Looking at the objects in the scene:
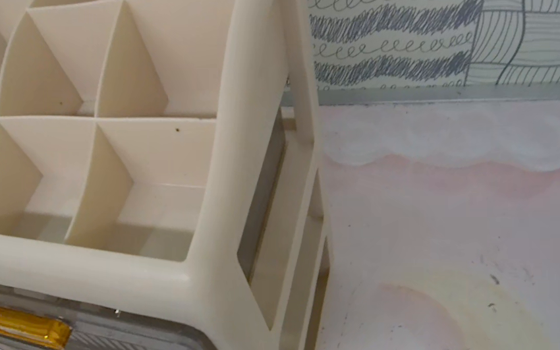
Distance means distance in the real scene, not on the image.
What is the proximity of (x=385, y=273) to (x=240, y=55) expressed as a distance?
29.1 centimetres

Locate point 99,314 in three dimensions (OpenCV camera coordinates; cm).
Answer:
(-6.9, 4.9, 15.4)

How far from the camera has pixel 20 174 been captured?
0.674ft

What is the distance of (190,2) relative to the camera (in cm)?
19.5

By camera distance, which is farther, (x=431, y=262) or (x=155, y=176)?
(x=431, y=262)

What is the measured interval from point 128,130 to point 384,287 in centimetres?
28.0

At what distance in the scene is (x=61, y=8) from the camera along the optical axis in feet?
0.664

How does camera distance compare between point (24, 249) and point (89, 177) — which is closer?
point (24, 249)

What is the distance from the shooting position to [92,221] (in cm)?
18.3

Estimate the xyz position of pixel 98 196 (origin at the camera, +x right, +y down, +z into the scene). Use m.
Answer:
(-0.081, 0.009, 0.187)

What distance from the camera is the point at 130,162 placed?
19.9 cm

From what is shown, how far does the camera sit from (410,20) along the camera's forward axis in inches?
19.41

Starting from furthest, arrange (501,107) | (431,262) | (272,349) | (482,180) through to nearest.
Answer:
(501,107)
(482,180)
(431,262)
(272,349)

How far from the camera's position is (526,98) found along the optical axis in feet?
1.632

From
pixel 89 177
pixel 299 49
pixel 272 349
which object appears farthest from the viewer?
pixel 299 49

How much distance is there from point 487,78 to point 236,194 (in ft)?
1.494

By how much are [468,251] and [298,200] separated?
21.8 cm

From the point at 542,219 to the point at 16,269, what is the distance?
1.342 ft

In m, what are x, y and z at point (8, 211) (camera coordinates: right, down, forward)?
(-0.133, 0.016, 0.198)

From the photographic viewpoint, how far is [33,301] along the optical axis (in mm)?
165

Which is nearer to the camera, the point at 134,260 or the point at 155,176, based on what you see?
the point at 134,260

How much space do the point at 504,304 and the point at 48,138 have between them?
348 mm

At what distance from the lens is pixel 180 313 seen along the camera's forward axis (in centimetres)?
13.5
